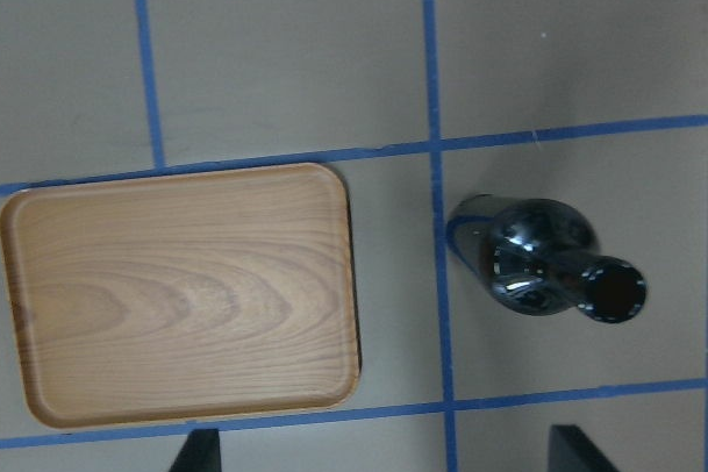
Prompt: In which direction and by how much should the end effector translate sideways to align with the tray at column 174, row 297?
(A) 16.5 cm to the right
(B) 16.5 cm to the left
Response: B

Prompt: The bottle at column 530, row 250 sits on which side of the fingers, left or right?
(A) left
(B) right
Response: B

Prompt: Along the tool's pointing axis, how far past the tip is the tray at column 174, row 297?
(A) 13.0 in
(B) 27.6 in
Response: A

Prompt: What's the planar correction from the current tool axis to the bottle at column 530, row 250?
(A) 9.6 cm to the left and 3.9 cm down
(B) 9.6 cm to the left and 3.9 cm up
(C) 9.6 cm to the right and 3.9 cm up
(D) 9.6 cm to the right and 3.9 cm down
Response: C

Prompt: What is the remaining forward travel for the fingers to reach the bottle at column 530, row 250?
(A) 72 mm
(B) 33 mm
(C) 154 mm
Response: C

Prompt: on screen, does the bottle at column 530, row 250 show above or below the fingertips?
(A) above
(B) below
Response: A

